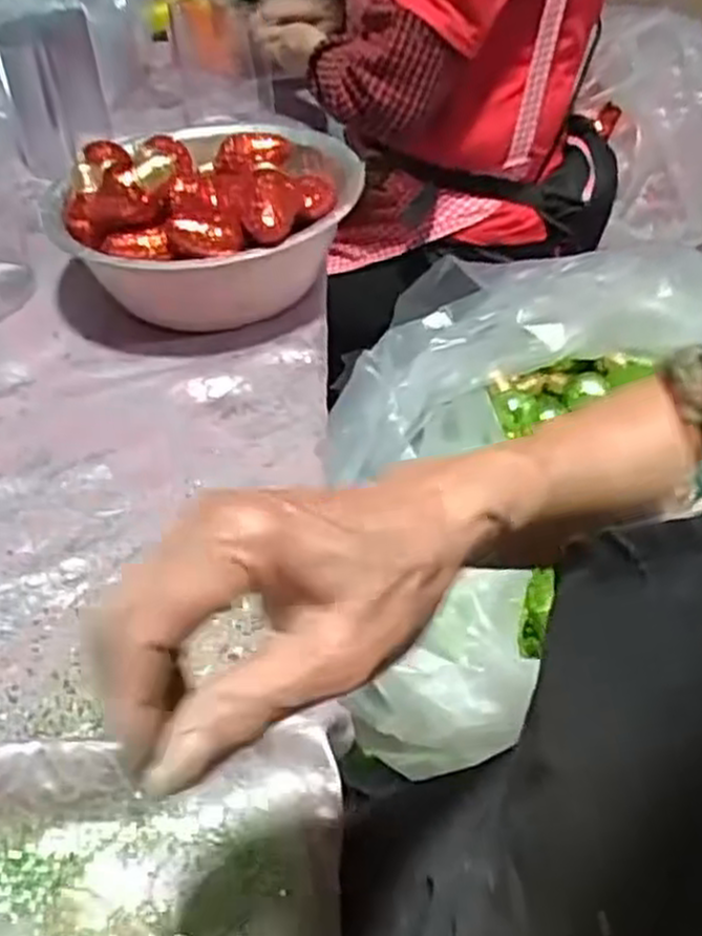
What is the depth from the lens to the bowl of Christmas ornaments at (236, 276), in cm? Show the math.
Edges: (94, 278), (361, 163)
Physical size parallel to the image plane ≈ 27.2 cm
Size in the image = √((361 - 94)² + (278 - 163)²) = 291 px
Focal length ≈ 830 px
Depth = focal length × physical size / size in the image = 830 × 27.2 / 291 = 77.6 cm
